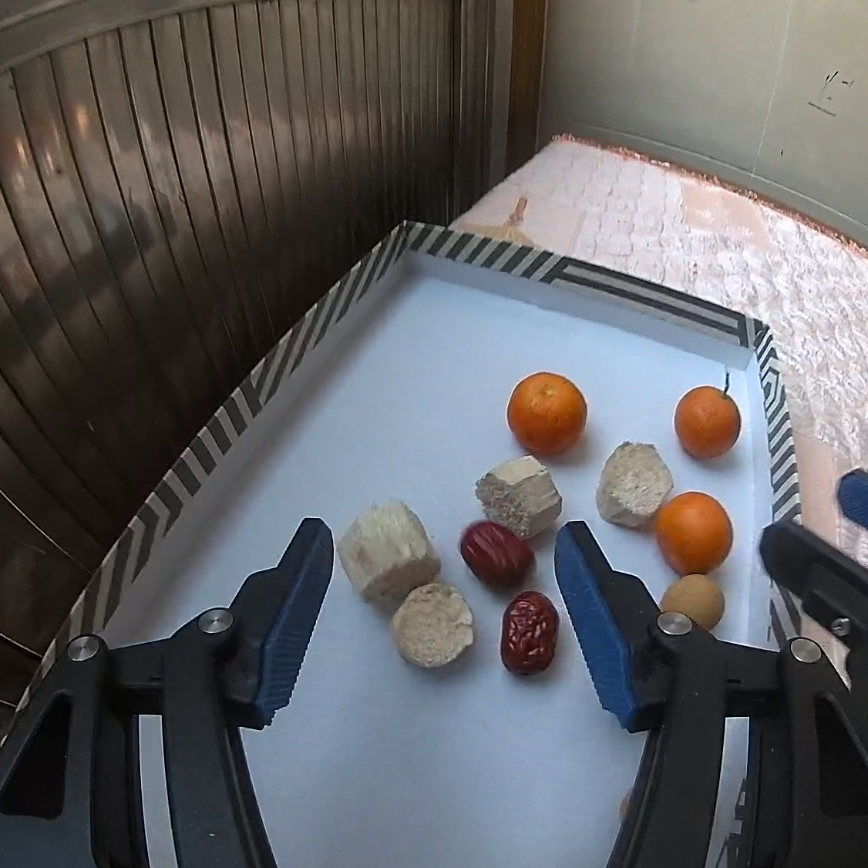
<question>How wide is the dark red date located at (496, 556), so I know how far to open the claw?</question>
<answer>1.0 inches.</answer>
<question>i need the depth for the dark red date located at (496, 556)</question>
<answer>6.1 inches.</answer>
